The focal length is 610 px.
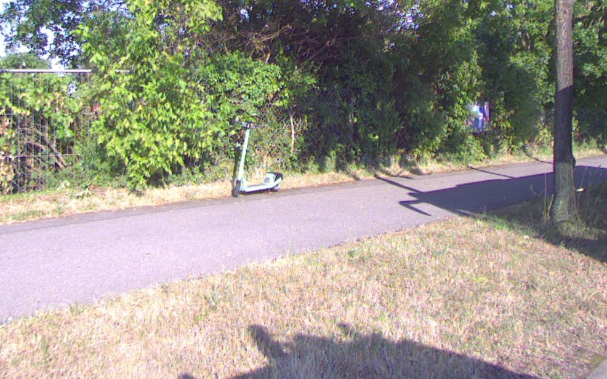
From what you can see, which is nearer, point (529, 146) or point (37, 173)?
point (37, 173)

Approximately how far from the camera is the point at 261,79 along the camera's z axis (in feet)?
35.7

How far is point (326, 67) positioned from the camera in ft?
44.9

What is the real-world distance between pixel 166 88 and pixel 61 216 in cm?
339

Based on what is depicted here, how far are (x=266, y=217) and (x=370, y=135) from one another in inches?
257

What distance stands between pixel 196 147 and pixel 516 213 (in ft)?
15.5

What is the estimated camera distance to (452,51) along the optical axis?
14.3 m

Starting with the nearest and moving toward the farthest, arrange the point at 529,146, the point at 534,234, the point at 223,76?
the point at 534,234
the point at 223,76
the point at 529,146

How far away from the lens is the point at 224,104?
928cm

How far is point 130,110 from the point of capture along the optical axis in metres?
8.75

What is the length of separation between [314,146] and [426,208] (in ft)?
11.7

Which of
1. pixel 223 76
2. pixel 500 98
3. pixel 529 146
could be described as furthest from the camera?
pixel 529 146

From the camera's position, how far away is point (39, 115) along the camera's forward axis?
8.78 metres

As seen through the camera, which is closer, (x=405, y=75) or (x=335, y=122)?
(x=335, y=122)

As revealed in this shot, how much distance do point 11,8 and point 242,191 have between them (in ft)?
16.7

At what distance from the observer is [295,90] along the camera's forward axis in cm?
1148

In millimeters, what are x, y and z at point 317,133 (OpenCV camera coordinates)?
(274, -1108, 12491)

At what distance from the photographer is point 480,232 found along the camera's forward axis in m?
7.72

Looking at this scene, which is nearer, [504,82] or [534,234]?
[534,234]

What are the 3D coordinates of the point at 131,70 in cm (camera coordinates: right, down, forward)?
(-255, -169, 873)

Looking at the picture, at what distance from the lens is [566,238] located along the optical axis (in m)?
7.50

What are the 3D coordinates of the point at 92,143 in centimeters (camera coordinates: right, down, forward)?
(-316, -66, 880)

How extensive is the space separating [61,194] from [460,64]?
10.2 metres
